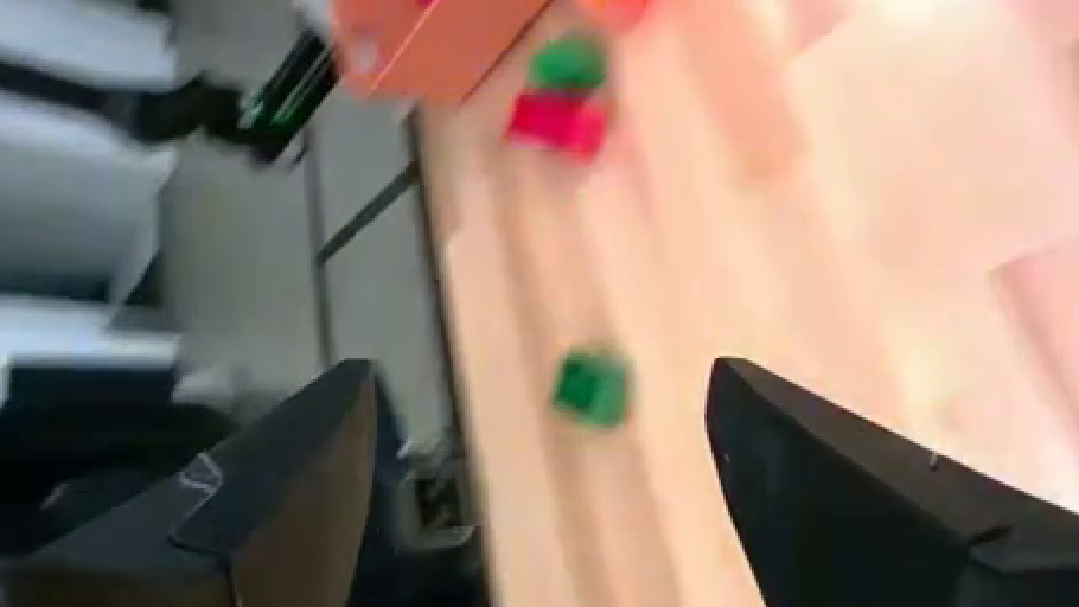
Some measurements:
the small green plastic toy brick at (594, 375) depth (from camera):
41 cm.
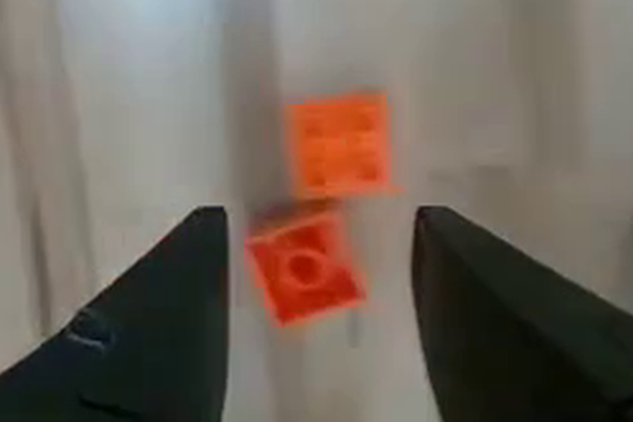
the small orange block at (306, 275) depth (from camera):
27 cm.
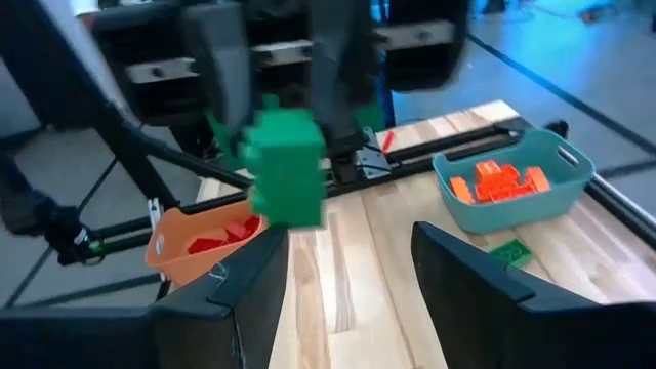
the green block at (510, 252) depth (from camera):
46 cm.
